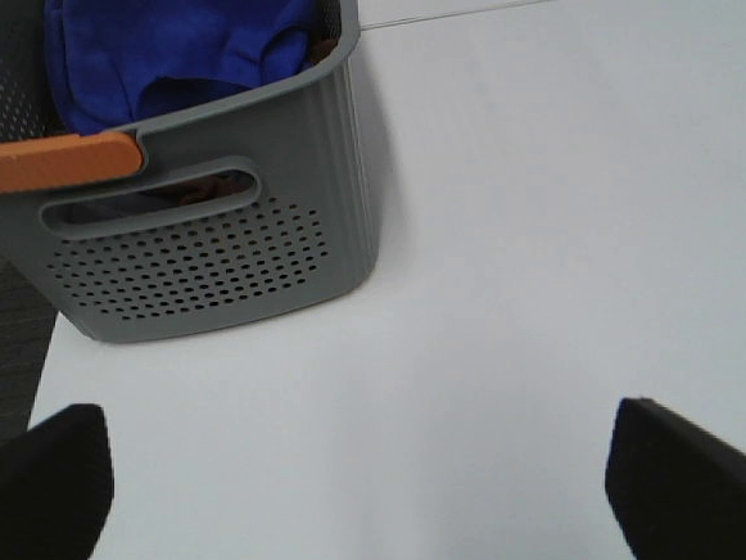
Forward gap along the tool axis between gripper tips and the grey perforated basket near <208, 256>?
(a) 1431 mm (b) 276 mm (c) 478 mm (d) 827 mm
b
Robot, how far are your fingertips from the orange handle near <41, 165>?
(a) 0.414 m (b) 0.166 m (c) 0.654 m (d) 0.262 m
d
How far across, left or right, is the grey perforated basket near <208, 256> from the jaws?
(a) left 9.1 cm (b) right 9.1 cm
a
